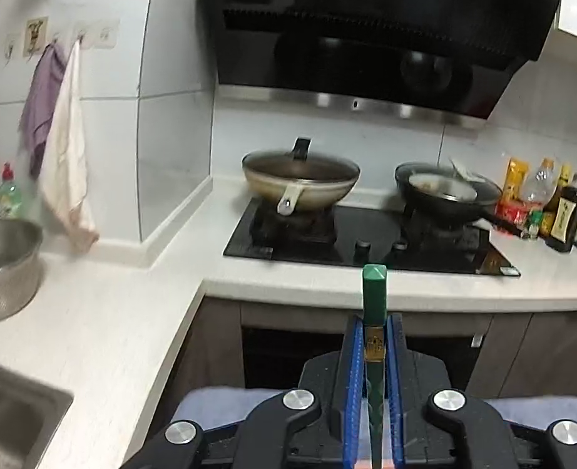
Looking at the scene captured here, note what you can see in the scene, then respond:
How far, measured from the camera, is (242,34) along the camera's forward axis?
982 mm

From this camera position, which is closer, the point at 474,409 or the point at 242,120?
the point at 474,409

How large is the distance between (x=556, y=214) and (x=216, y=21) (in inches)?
48.19

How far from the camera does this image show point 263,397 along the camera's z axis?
0.573 meters

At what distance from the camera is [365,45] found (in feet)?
3.204

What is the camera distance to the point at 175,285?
30.01 inches

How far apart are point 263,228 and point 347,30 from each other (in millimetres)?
576

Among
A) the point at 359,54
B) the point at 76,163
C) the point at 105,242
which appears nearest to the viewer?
the point at 76,163

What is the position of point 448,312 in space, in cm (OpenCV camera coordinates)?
(35.9, 18.1, 81.3)

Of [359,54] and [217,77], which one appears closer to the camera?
[359,54]

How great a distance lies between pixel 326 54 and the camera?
40.04 inches

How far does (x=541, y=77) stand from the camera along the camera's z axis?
110.1cm

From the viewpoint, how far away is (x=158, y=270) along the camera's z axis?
81.2cm

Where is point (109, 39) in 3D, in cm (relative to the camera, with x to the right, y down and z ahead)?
(-37.6, -37.1, 63.6)

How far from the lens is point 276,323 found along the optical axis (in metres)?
0.847

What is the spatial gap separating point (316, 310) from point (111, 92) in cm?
62.7

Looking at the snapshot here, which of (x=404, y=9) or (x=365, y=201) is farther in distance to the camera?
(x=365, y=201)

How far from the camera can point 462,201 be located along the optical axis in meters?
0.905

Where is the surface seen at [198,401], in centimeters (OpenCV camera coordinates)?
(-15.4, 26.1, 56.4)

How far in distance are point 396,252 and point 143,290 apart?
594 mm

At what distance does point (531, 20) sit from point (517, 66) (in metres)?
0.179

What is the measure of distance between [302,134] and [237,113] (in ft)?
0.763

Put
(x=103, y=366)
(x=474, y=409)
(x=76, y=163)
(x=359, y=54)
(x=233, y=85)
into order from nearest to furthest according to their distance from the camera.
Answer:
(x=474, y=409) → (x=103, y=366) → (x=76, y=163) → (x=359, y=54) → (x=233, y=85)
